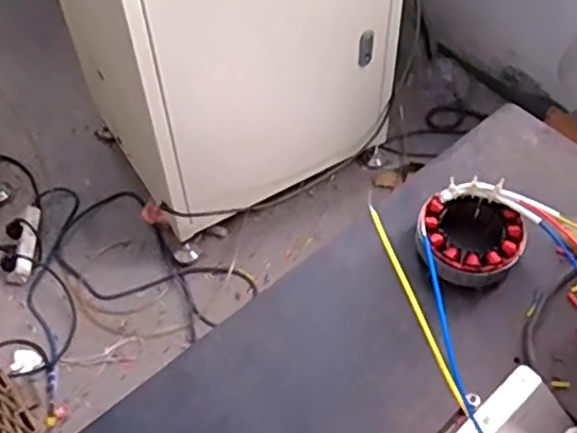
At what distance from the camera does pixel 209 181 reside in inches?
53.17

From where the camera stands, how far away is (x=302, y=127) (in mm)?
1396

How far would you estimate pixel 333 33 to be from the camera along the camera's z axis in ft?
4.137

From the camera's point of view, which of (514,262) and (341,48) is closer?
(514,262)

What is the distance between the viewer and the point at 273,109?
1324 mm

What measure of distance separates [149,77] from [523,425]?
0.846 m

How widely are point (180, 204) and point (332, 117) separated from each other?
0.363 metres

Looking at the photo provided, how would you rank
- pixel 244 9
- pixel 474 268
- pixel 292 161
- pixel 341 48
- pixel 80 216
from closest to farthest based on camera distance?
pixel 474 268, pixel 244 9, pixel 341 48, pixel 292 161, pixel 80 216

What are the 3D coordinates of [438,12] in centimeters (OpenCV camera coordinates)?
(42.6, -58.2, 190.3)

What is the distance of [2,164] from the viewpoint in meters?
1.660

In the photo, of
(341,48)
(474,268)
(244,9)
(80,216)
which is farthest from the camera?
(80,216)

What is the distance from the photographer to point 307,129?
140.6cm

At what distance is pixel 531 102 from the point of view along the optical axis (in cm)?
170.7

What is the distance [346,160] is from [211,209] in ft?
1.113

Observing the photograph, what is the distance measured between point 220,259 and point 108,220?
29.1 cm

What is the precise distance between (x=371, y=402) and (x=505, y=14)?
140.7 centimetres

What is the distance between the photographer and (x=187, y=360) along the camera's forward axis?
54.4cm

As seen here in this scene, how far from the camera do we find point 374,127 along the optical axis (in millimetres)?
1496

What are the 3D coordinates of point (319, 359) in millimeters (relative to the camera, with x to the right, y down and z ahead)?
(25, 112, 549)

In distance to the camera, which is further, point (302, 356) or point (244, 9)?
point (244, 9)

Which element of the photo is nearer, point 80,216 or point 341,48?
point 341,48

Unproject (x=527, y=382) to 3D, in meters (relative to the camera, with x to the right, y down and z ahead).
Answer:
(0.160, 0.111, 0.461)

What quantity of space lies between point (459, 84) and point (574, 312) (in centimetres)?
123.9
